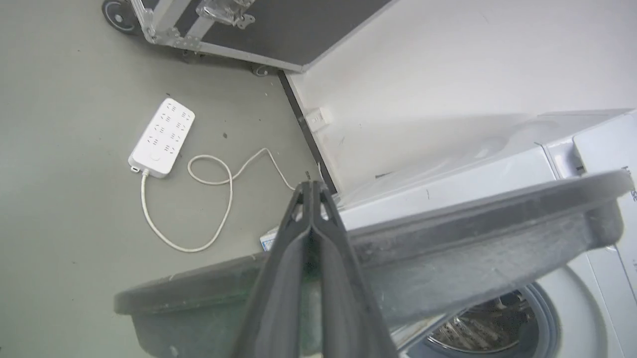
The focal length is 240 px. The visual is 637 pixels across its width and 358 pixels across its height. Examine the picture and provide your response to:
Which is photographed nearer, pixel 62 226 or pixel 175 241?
pixel 62 226

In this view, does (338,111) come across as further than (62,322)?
Yes

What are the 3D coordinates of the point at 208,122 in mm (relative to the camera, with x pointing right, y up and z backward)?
(-375, 179, -830)

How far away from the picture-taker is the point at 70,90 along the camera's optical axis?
21.74 inches

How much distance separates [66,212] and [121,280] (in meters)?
0.178

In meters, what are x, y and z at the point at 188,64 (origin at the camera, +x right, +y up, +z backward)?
(-0.468, 0.397, -0.860)

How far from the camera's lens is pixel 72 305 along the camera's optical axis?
1.386ft

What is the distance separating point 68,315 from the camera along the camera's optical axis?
16.23 inches

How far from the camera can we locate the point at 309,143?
1251mm

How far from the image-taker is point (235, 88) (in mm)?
998

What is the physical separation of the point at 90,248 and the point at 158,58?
61.5cm

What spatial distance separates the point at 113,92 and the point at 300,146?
733mm

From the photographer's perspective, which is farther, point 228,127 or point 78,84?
point 228,127

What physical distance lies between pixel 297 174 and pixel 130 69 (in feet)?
2.230

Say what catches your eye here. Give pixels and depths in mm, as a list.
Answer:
- power strip [161, 136]: 660 mm

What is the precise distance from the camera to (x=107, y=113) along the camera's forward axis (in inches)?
23.49

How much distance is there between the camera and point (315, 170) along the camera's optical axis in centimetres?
120.0

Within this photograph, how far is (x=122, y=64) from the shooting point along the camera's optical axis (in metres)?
0.675
